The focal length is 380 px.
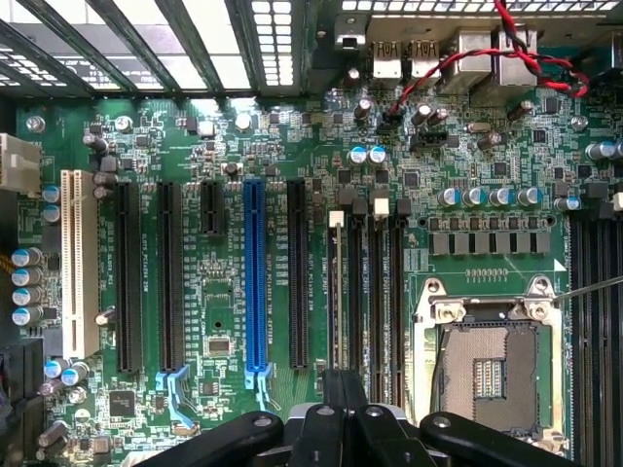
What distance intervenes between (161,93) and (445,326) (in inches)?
7.14

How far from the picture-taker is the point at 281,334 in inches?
7.47

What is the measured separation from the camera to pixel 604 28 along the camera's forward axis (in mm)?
167

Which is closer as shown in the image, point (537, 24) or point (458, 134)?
point (537, 24)

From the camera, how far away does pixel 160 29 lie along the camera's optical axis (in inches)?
5.15

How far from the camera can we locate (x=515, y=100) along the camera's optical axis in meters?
0.19

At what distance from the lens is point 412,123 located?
0.19 meters

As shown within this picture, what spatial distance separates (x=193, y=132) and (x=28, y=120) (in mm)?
79

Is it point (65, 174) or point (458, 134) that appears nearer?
point (65, 174)

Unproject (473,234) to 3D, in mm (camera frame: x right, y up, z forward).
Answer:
(81, 1, 189)

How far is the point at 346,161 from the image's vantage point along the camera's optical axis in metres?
0.19

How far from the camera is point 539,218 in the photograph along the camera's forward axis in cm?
19.5

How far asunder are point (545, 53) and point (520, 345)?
14.4 cm

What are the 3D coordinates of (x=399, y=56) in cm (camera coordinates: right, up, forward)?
(4.1, 8.4, 17.6)

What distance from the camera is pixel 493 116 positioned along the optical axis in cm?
19.4

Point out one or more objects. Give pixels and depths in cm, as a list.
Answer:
- vent grille (272, 43): 13.9 cm
